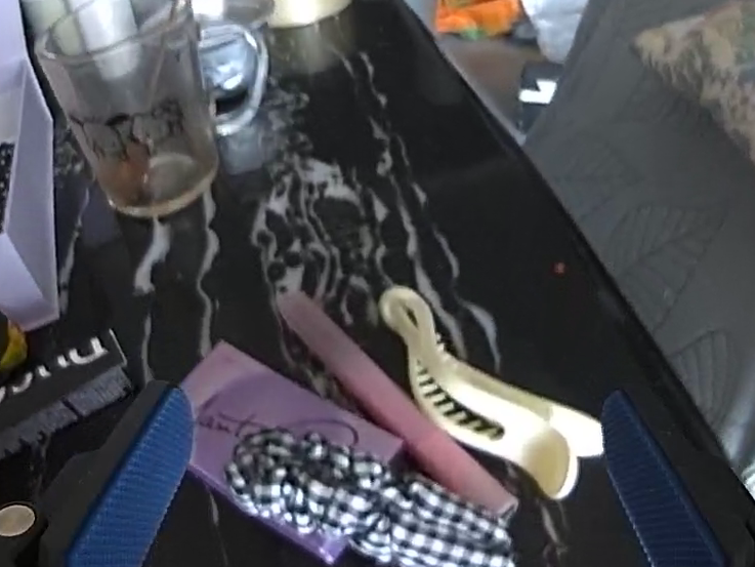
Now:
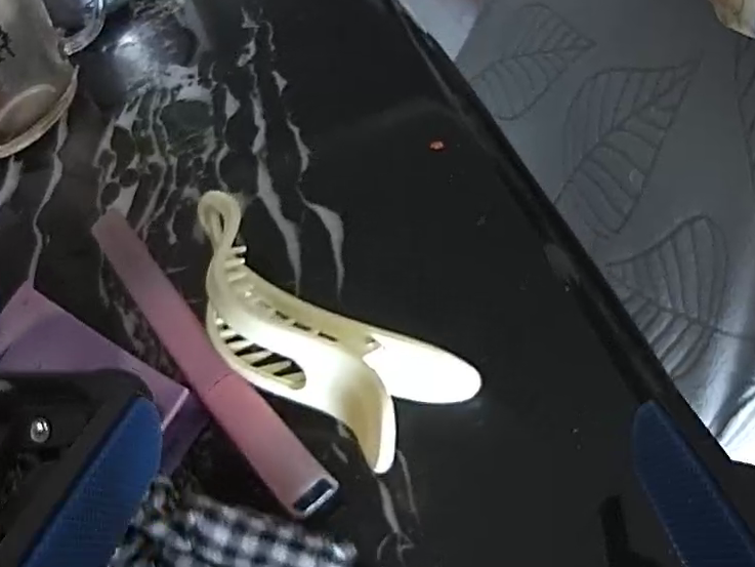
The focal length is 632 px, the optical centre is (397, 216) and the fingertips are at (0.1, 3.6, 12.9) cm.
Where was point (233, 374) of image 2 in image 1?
[439, 430]
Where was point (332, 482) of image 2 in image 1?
[515, 506]
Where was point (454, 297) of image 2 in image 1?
[584, 383]
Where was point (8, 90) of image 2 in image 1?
[152, 156]
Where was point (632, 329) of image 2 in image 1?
[701, 412]
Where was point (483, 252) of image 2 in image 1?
[601, 353]
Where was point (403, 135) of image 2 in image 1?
[532, 257]
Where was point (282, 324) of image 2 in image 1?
[492, 397]
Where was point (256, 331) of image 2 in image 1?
[471, 401]
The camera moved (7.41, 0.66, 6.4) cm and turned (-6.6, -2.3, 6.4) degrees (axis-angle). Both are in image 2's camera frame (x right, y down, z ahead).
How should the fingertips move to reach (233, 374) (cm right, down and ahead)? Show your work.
Match in image 1: (439, 430)
Lens distortion: small
Without the rotation = (439, 430) rotated by (6.6, 2.3, -6.4) degrees = (482, 345)
Disparity in x = 482 - 233 = 249 px
Pixels from centre = 482 - 397 = 85 px
Depth = (focal length * move right - pixels from centre * move ahead) / disparity = (632 * 7.41 - 85 * 6.4) / 249 = (4683.12 - 544) / 249 = 4139.12 / 249 = 16.6 cm
Right of the camera ≈ -4.5 cm
Down from the camera ≈ 4.3 cm
Offset = (right, down, depth) - fingertips = (-4.5, 4.3, 16.6) - (0.1, 3.6, 12.9) = (-4.6, 0.7, 3.7) cm
Would closing now pinch that exact spot? no
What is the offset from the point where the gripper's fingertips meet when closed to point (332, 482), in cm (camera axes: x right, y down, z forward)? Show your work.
Match in image 1: (515, 506)
Lens distortion: too large to triangulate
Depth by eye ≈ 14.0 cm
Right of the camera ≈ -1.5 cm
Down from the camera ≈ 6.3 cm
Offset = (right, down, depth) - fingertips = (-1.5, 6.3, 14.0) - (0.1, 3.6, 12.9) = (-1.6, 2.7, 1.1) cm
Would closing now pinch that exact spot? no
